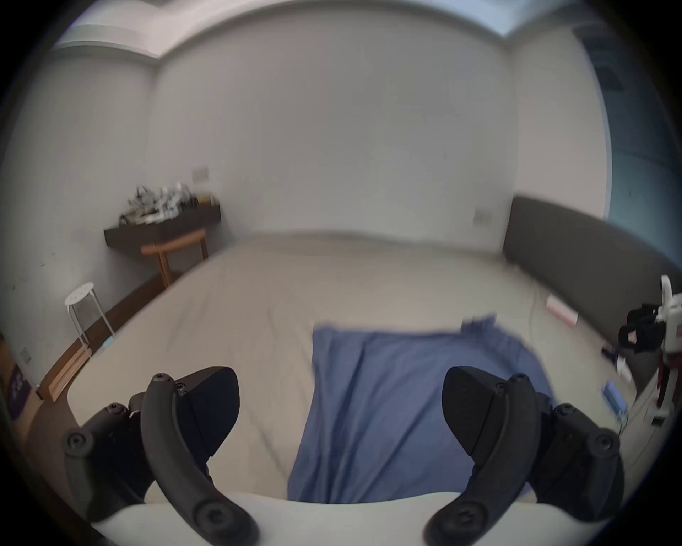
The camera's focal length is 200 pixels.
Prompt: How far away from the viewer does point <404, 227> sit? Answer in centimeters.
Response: 134.1 centimeters.

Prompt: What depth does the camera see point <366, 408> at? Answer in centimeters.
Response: 33.9 centimeters.

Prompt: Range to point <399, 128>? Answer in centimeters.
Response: 105.4 centimeters.

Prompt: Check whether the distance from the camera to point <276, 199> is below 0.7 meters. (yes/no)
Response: No.

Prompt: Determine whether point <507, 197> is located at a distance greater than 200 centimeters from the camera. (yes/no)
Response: No.

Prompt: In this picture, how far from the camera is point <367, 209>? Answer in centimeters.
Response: 130.7 centimeters.

